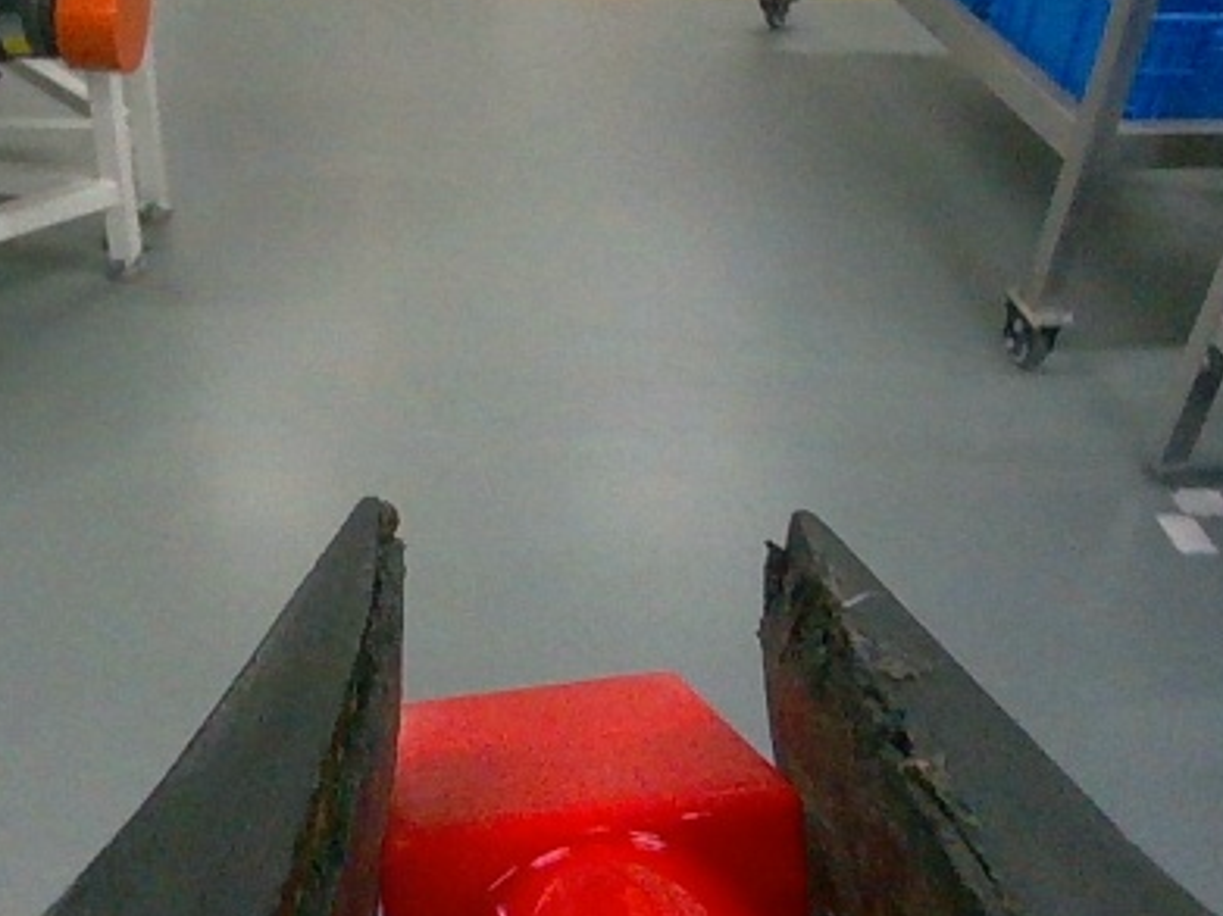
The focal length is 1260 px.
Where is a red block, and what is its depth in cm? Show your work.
Location: (595, 842)
Edge pixels: (386, 837), (802, 837)
Span in pixels = 802 − 386 = 416 px
Actual span ≈ 2.8 cm
Depth = focal length × actual span / span in pixels = 1260 × 2.8 / 416 = 8.5 cm
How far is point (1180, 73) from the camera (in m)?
1.690
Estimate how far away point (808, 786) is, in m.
0.085
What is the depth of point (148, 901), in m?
0.063
